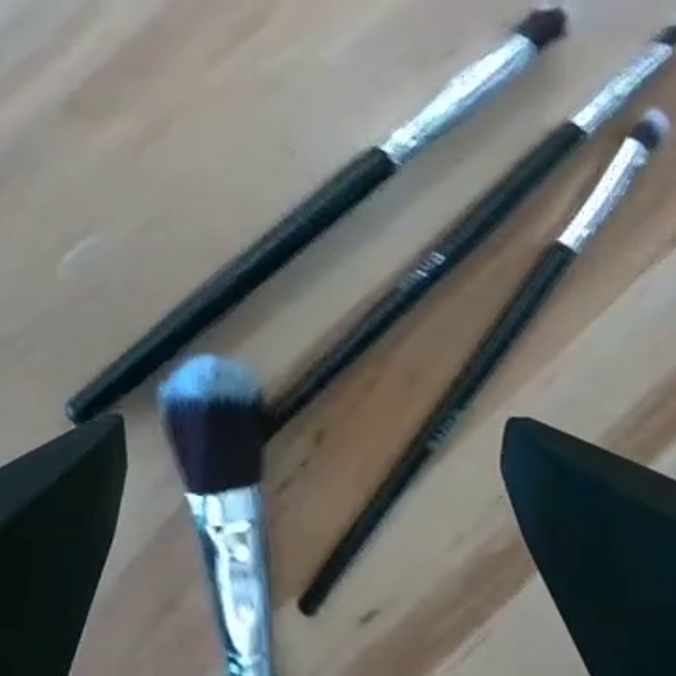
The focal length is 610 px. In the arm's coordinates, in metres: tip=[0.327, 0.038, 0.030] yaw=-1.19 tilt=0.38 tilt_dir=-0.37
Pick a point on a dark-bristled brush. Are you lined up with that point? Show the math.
Dark-bristled brush: at (216, 432)
Going straight down, the gripper lands at: (289, 424)
Gap right in the image ≈ -0.017 m
Gap up in the image ≈ 0.001 m
Image right, in the arm's axes = (cos(yaw), sin(yaw)) = (cos(-1.19), sin(-1.19)) = (0.372, -0.928)
Image up, in the arm's axes = (-sin(yaw), cos(yaw)) = (0.928, 0.372)
Move = gap right × image right + gap up × image up = -0.017 × (0.372, -0.928) + 0.001 × (0.928, 0.372) = (-0.005, 0.016) m
Goal = tip + move = (0.327, 0.038) + (-0.005, 0.016) = (0.322, 0.054) m
Distance to move = √((-0.005)² + 0.016²) = 0.017 m
Lined up (within 0.02 m)? 0.017 < 0.02, so yes
